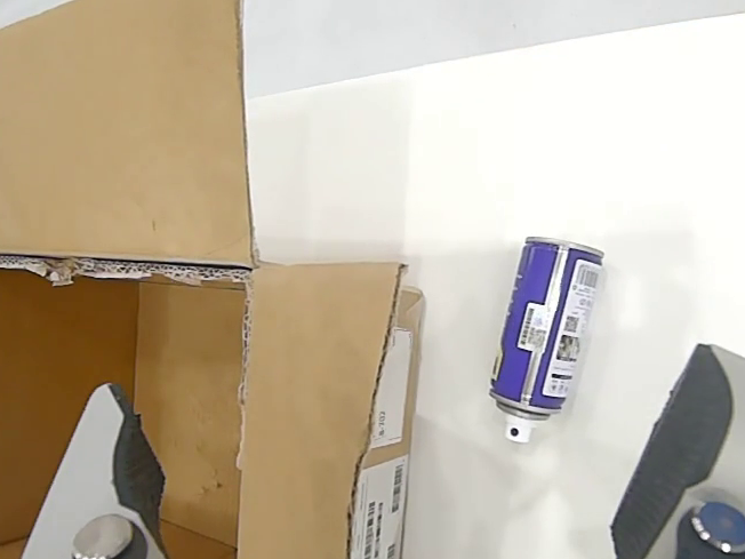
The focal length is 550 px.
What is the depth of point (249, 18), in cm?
127.3
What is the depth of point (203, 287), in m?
0.479
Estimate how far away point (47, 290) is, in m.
0.448
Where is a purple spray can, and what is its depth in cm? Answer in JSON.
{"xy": [549, 344], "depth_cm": 29.8}
